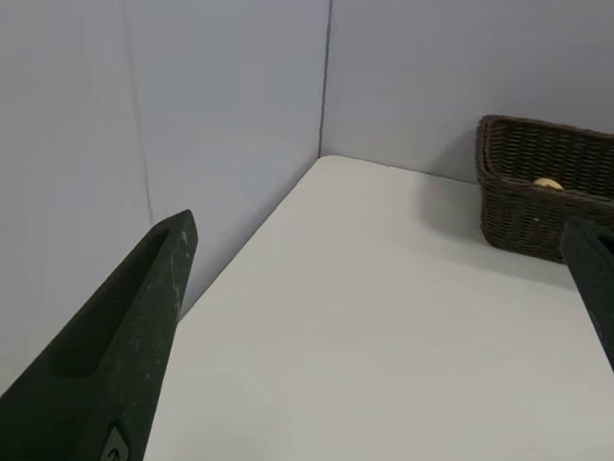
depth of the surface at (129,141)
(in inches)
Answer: 13.2
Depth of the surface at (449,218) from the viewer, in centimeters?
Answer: 61.2
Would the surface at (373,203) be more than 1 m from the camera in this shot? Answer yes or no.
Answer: No
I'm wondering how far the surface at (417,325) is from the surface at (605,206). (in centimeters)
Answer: 21.8
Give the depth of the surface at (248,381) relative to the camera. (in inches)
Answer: 15.2
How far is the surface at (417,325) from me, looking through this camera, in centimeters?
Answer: 44.4
